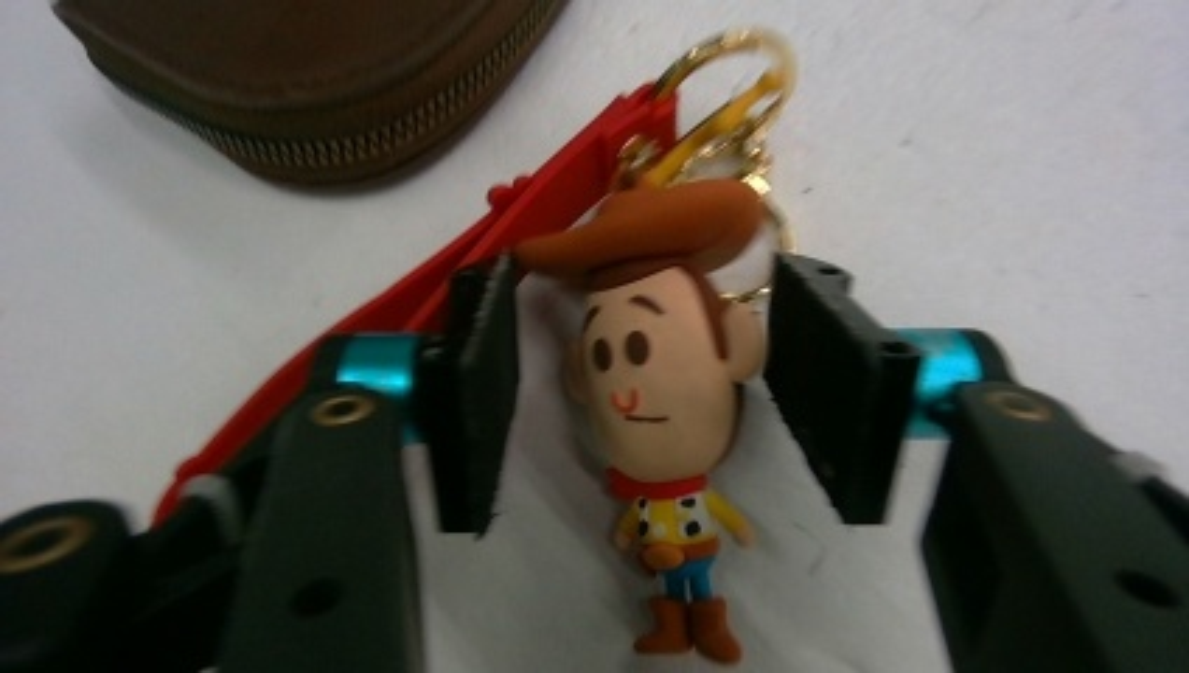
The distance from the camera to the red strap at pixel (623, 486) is 10 cm.
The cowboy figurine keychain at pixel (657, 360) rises 2 cm from the table.
